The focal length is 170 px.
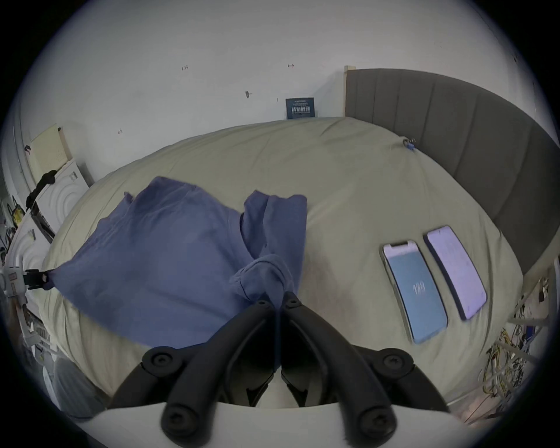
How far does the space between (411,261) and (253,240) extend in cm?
22.8

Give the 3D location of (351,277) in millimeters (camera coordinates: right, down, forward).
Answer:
(89, 67, 190)

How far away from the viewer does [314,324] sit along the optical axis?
69mm

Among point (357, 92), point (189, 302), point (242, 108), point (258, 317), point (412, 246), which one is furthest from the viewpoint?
point (242, 108)

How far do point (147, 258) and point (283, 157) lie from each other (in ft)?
1.25

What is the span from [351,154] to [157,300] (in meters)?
0.50

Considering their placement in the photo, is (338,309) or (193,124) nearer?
(338,309)

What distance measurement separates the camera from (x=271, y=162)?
1.313ft

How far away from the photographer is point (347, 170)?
13.24 inches

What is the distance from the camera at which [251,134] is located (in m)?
0.62

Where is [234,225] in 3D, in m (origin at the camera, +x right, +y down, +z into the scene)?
(-0.067, 0.001, 0.235)

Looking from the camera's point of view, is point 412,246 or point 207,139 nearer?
point 412,246

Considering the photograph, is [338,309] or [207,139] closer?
[338,309]

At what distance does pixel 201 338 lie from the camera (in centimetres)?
14.2

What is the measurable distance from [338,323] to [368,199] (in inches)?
8.56

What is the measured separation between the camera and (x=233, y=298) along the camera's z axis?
0.17m

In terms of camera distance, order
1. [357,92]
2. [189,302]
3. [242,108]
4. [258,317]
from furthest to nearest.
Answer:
[242,108], [357,92], [189,302], [258,317]

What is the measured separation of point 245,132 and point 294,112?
43.6 centimetres

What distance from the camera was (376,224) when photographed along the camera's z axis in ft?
0.78

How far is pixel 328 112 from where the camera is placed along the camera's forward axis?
0.90 m

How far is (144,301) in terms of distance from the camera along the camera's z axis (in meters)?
0.17

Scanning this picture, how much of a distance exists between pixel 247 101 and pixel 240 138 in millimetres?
459

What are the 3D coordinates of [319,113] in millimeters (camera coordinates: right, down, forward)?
(253, -719, 904)
